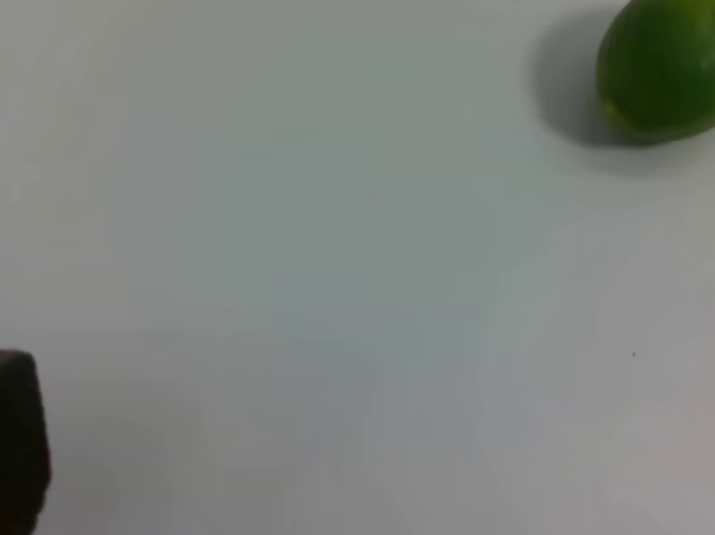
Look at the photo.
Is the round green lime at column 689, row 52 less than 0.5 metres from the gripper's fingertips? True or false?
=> True.
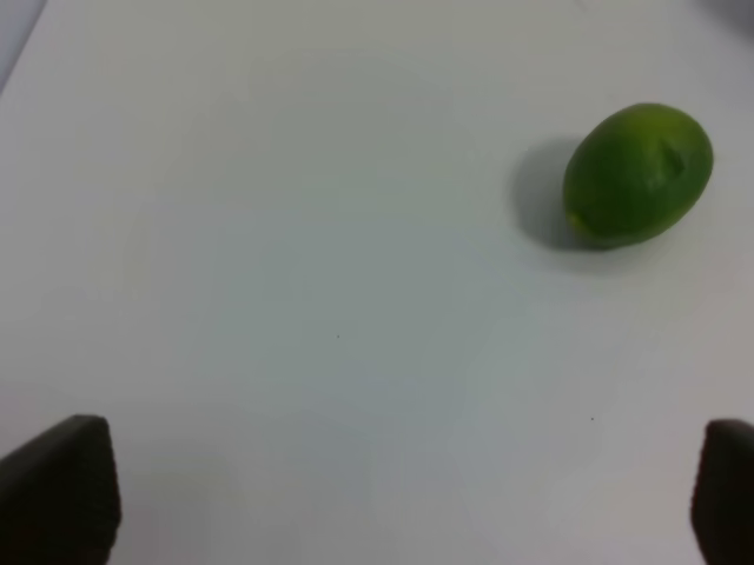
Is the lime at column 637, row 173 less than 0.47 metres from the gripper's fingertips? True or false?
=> True.
